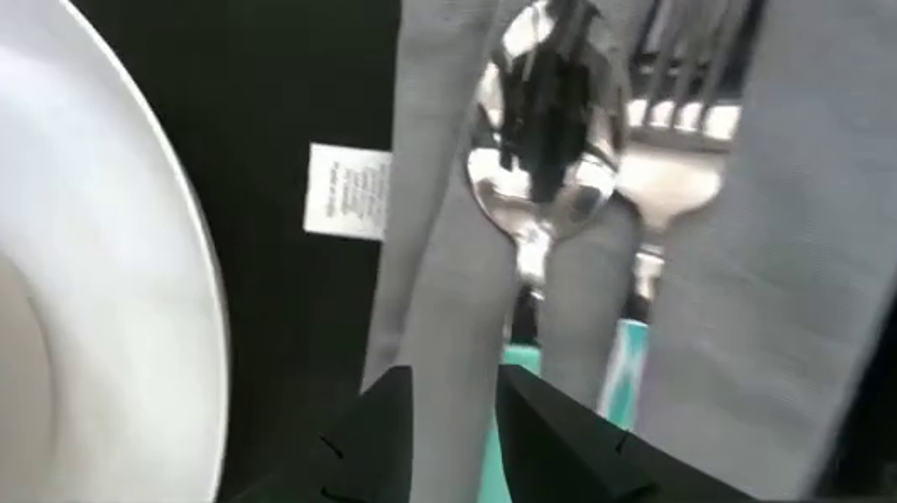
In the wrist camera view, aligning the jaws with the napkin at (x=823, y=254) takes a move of four inches to the right and one inch up.
